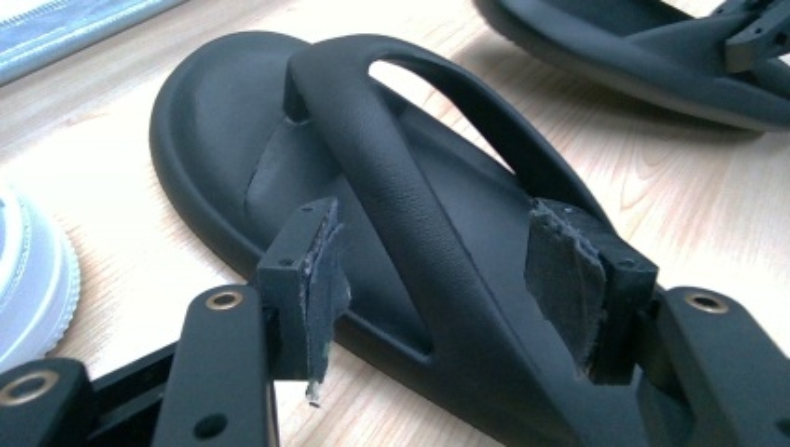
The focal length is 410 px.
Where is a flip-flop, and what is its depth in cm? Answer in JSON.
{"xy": [284, 133], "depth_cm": 18.1}
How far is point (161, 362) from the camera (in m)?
0.068
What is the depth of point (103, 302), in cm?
14.7
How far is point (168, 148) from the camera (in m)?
0.162
